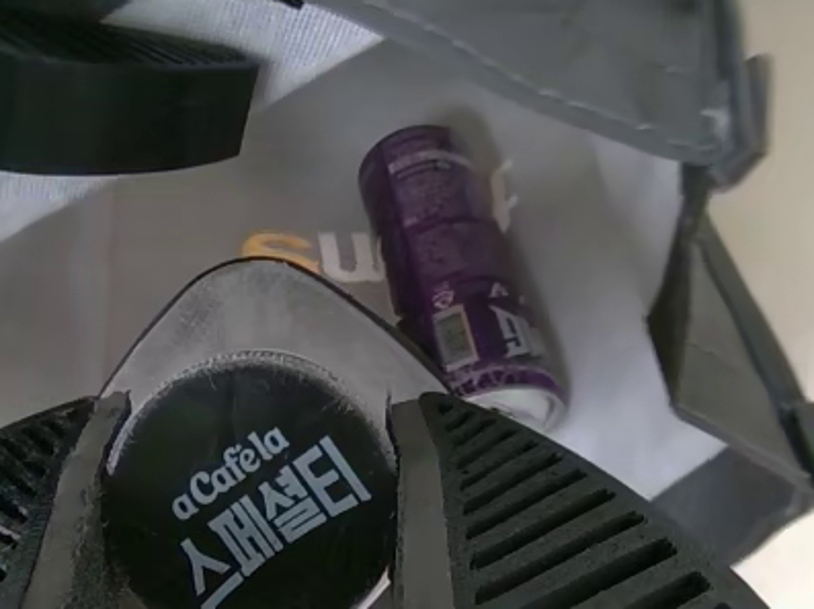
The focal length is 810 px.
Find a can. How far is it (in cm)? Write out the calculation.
Location: (450, 261)
Endpoints: (391, 302), (511, 253)
Apparent size = sqrt((511 - 391)^2 + (302 - 253)^2) = 130 px
Real size ≈ 5.4 cm
Distance = focal length * real size / apparent size = 810 * 5.4 / 130 = 33.6 cm
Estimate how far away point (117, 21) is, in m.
0.173
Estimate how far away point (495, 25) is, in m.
0.136
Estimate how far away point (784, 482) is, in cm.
21.3
